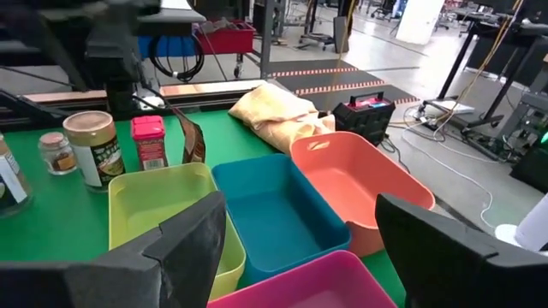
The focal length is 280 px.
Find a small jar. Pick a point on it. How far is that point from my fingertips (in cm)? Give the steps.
Where the fingertips would meet: pixel (304, 202), depth ≈ 10.9 cm
Small jar: pixel (56, 150), depth ≈ 42.6 cm
Ahead = object depth − fingertip depth = 42.6 − 10.9 = 31.7 cm
Right of the fingertips ≈ -35.0 cm
Down from the fingertips ≈ -2.6 cm
Total distance = √(ahead² + right² + down²) = √(31.7² + (-35.0)² + (-2.6)²) = 47.3 cm
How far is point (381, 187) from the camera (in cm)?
46.2
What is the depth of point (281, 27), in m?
5.210
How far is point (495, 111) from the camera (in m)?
3.101
